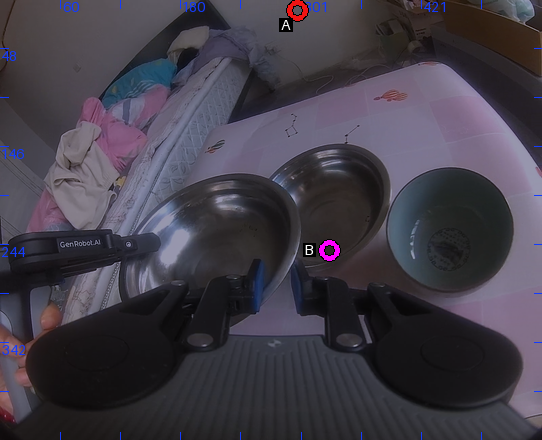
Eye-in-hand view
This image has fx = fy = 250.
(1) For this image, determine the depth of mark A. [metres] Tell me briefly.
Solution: Roughly 1.283 meters from the viewpoint.
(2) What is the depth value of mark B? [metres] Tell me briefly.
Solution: Maybe 0.277 meters.
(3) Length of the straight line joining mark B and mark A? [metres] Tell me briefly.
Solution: The distance is about 1.665 meters.
